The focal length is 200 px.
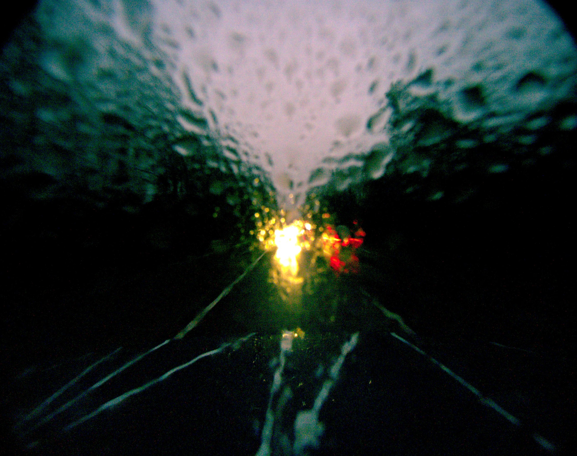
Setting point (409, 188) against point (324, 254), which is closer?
point (324, 254)

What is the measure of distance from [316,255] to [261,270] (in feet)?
14.7

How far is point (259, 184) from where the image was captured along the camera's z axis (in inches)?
2594

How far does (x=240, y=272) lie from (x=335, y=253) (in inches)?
257

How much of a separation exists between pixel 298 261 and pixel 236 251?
278 inches

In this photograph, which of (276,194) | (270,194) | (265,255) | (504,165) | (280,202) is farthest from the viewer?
(280,202)

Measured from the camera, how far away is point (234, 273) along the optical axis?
25.9ft

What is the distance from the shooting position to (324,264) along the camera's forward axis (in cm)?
913

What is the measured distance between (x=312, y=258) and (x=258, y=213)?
49.4 m

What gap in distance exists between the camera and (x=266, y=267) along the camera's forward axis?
28.9ft

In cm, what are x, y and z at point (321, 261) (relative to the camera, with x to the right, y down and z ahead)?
(160, 158, 1011)

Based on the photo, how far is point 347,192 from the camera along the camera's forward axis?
56319mm

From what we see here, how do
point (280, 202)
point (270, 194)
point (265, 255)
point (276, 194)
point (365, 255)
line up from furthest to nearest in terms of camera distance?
point (280, 202) > point (276, 194) > point (270, 194) > point (265, 255) > point (365, 255)

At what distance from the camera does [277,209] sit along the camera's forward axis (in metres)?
74.4

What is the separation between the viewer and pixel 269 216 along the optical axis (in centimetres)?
7599

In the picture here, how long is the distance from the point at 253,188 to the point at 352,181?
1268 inches

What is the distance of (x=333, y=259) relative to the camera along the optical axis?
10996 millimetres

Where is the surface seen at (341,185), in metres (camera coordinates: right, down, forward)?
(15.35, -13.26, 60.42)

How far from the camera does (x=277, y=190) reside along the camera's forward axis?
6617cm

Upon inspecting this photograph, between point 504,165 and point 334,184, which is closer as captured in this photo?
point 504,165

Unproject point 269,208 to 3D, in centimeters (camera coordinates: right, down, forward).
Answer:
(-783, -859, 7912)

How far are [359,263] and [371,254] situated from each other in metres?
2.94

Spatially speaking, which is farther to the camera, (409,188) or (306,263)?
(409,188)
